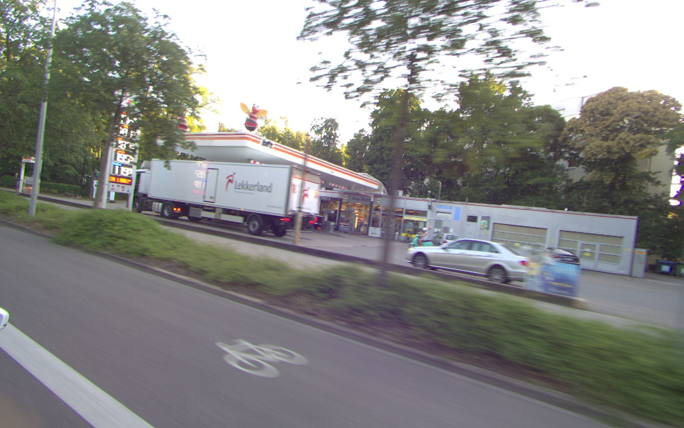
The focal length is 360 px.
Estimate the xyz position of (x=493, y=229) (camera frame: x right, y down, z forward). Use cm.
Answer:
(1290, 129, 3031)

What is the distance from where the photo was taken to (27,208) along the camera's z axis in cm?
1338

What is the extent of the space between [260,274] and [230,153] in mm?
16294

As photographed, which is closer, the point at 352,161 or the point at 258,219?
the point at 258,219

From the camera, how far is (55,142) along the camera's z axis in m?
14.9

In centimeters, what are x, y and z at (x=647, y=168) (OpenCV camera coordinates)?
(3782, -540, 4417)

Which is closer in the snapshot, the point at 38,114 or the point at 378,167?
the point at 38,114

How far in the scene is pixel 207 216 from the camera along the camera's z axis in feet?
69.7

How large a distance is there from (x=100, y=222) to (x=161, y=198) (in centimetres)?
1448

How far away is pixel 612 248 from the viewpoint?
85.7 ft

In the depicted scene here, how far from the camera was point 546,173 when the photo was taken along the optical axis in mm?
47696

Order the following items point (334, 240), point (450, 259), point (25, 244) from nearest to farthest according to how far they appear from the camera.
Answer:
1. point (25, 244)
2. point (450, 259)
3. point (334, 240)

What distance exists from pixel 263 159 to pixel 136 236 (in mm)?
13486

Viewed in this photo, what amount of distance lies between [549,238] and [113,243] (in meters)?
29.3

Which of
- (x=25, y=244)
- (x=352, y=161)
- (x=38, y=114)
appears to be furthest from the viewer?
(x=352, y=161)

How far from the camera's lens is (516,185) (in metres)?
50.1

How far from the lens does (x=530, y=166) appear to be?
45.6 meters

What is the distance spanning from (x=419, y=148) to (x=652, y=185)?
44111 millimetres

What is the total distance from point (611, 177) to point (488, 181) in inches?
608

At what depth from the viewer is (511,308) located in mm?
4760

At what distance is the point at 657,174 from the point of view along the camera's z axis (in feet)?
148

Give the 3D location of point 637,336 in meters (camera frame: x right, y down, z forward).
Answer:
(3.64, 1.45, 4.34)

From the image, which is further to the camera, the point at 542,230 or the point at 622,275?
the point at 542,230
